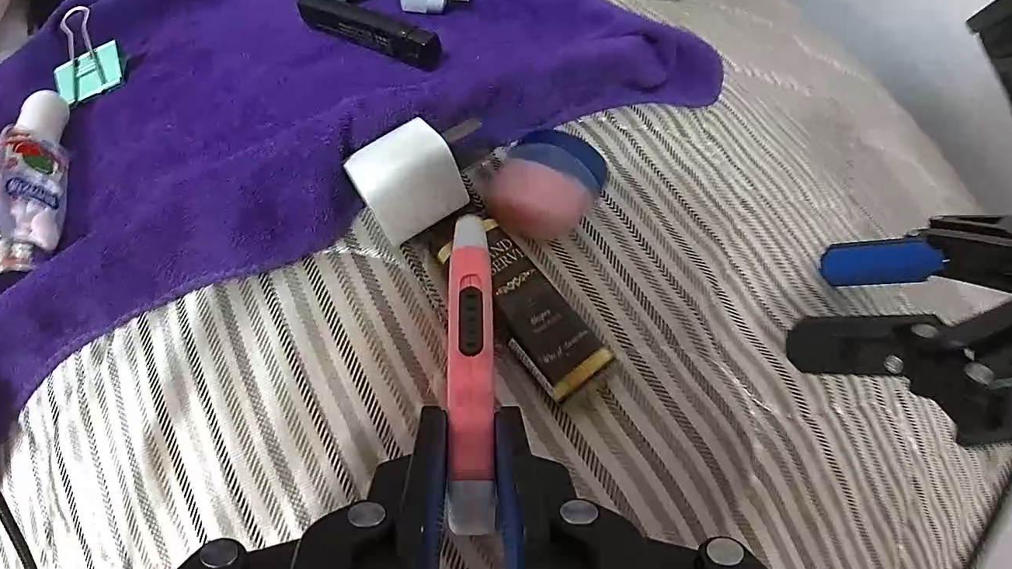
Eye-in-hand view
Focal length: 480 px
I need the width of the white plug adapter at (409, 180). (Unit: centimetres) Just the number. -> 2.9
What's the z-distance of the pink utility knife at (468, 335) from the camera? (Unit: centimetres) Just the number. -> 12.1
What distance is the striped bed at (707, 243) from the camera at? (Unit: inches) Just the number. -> 6.8
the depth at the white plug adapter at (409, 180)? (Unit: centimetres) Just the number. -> 13.3
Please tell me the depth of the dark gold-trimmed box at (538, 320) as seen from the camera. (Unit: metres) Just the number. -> 0.140
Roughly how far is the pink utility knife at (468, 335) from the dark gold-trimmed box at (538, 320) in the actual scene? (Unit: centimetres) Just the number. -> 2.8
